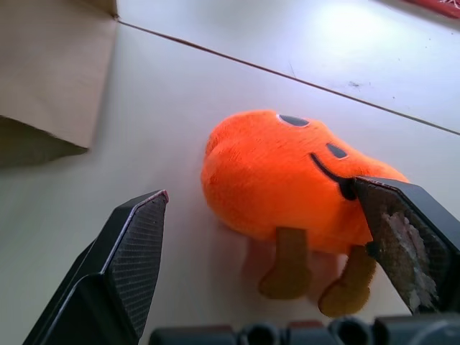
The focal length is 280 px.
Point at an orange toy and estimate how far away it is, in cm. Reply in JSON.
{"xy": [287, 184], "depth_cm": 10.6}
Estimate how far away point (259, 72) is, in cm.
20.2
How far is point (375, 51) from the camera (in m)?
0.244
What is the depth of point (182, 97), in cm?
17.8
